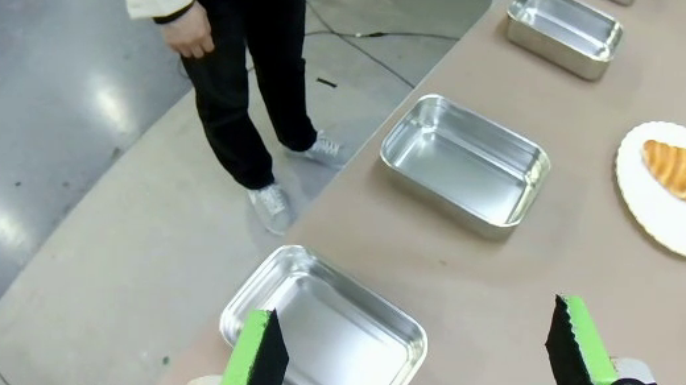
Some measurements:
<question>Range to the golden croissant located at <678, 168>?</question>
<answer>The camera is 57 cm from the golden croissant located at <678, 168>.</answer>
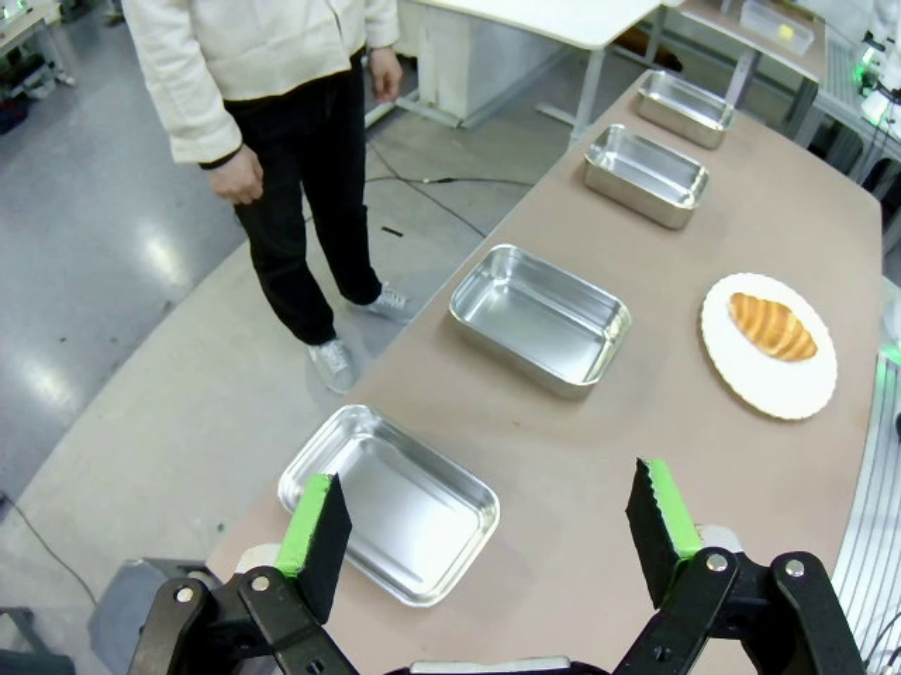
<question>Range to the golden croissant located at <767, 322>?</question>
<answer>The camera is 57 cm from the golden croissant located at <767, 322>.</answer>
